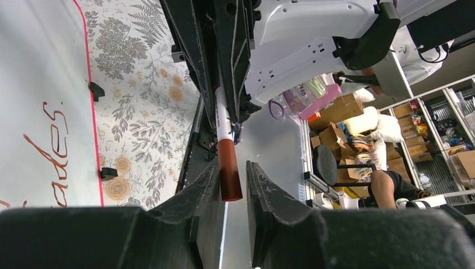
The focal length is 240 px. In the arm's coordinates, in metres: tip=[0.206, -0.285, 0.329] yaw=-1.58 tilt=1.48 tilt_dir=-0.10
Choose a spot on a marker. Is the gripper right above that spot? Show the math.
Marker: at (231, 193)
Where the gripper would land: (235, 167)
Error right in the image: about -0.003 m
Error up in the image: about -0.017 m
Image right, in the arm's axes = (cos(yaw), sin(yaw)) = (cos(-1.58), sin(-1.58)) = (-0.009, -1.000)
Image up, in the arm's axes = (-sin(yaw), cos(yaw)) = (1.000, -0.009)
Move = error right * image right + error up * image up = -0.003 * (-0.009, -1.000) + (-0.017) * (1.000, -0.009) = (-0.017, 0.003) m
Goal = tip + move = (0.206, -0.285) + (-0.017, 0.003) = (0.189, -0.282) m
Length of the move = sqrt((-0.017)^2 + 0.003^2) = 0.017 m
Lined up (within 0.02 m)? 0.017 < 0.02, so yes
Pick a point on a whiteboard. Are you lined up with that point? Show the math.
Whiteboard: at (48, 157)
Where the gripper would land: (235, 167)
Error right in the image: about -0.075 m
Error up in the image: about 0.053 m
Image right, in the arm's axes = (cos(yaw), sin(yaw)) = (cos(-1.58), sin(-1.58)) = (-0.009, -1.000)
Image up, in the arm's axes = (-sin(yaw), cos(yaw)) = (1.000, -0.009)
Move = error right * image right + error up * image up = -0.075 * (-0.009, -1.000) + 0.053 * (1.000, -0.009) = (0.054, 0.075) m
Goal = tip + move = (0.206, -0.285) + (0.054, 0.075) = (0.260, -0.210) m
Length of the move = sqrt(0.054^2 + 0.075^2) = 0.092 m
Lined up (within 0.02 m)? 0.092 >= 0.02, so no
